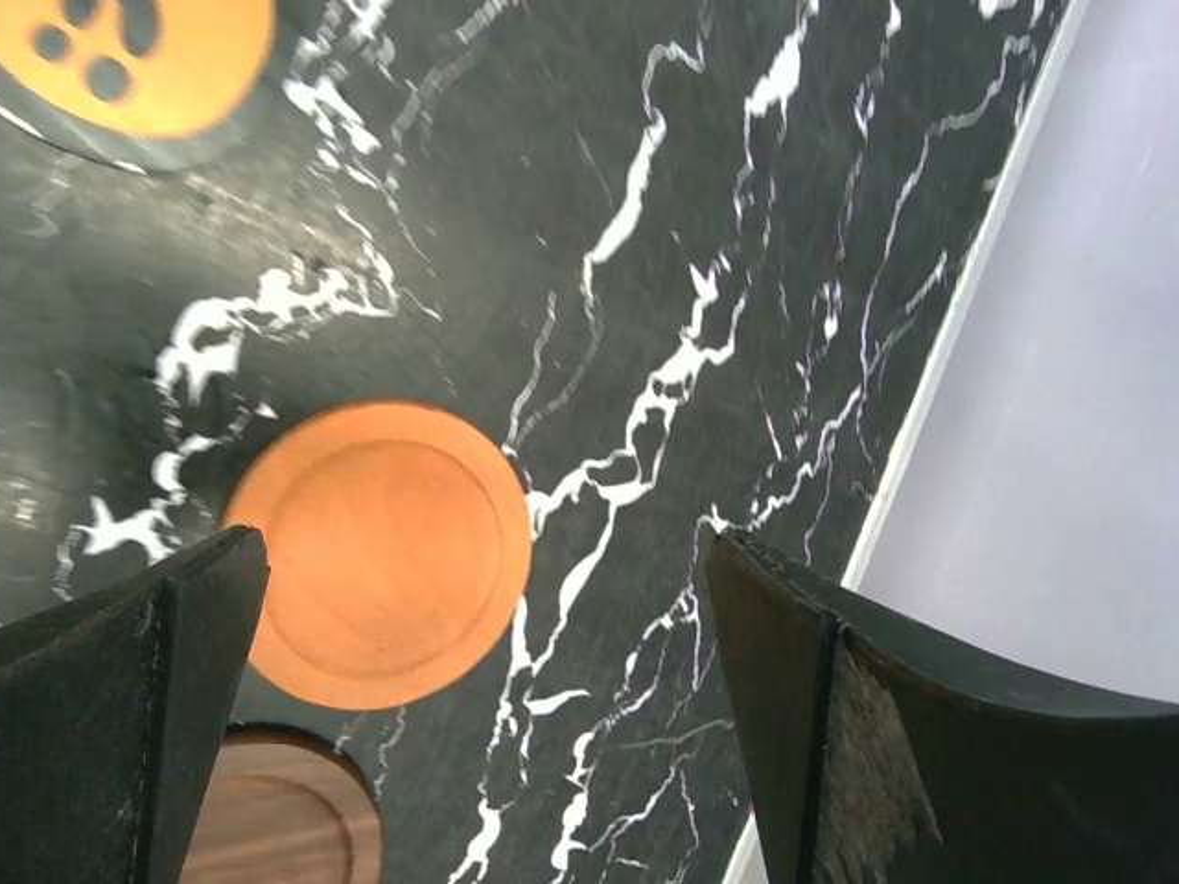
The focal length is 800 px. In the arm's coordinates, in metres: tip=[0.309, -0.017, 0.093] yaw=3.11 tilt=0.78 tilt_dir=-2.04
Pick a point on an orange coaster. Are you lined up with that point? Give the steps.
Orange coaster: at (376, 553)
Spot straight below the gripper: (380, 468)
Error right in the image ~ -0.002 m
Error up in the image ~ -0.024 m
Image right, in the arm's axes = (cos(yaw), sin(yaw)) = (cos(3.11), sin(3.11)) = (-1.000, 0.032)
Image up, in the arm's axes = (-sin(yaw), cos(yaw)) = (-0.032, -1.000)
Move = error right * image right + error up * image up = -0.002 * (-1.000, 0.032) + (-0.024) * (-0.032, -1.000) = (0.003, 0.024) m
Target = tip + move = (0.309, -0.017) + (0.003, 0.024) = (0.312, 0.007) m
Length of the move = sqrt(0.003**2 + 0.024**2) = 0.024 m
Lined up (within 0.02 m)? 0.024 >= 0.02, so no
